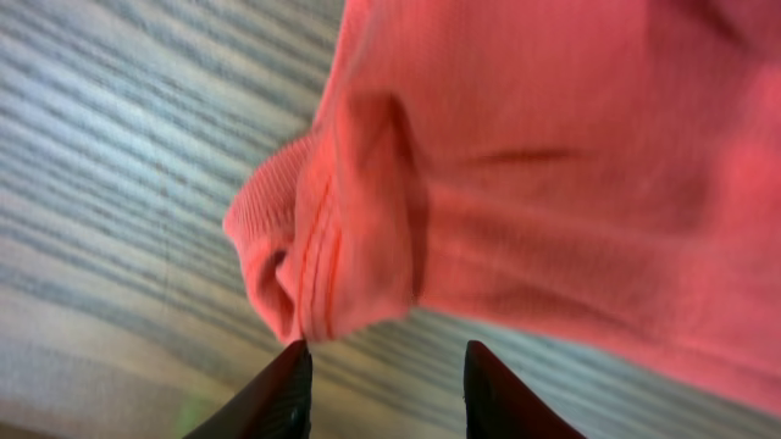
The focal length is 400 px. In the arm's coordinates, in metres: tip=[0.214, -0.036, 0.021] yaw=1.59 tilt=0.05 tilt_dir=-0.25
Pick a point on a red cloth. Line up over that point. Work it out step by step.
Red cloth: at (525, 184)
Going straight down, the gripper lands at: (389, 288)
Error right in the picture ≈ 0.038 m
Error up in the picture ≈ 0.032 m
Picture right, in the arm's axes = (cos(yaw), sin(yaw)) = (cos(1.59), sin(1.59)) = (-0.019, 1.000)
Picture up, in the arm's axes = (-sin(yaw), cos(yaw)) = (-1.000, -0.019)
Move = error right · picture right + error up · picture up = 0.038 · (-0.019, 1.000) + 0.032 · (-1.000, -0.019) = (-0.033, 0.037) m
Target = tip + move = (0.214, -0.036) + (-0.033, 0.037) = (0.181, 0.001) m
Length of the move = √((-0.033)² + 0.037²) = 0.050 m
Already lined up (within 0.02 m)? 0.050 ≥ 0.02, so no
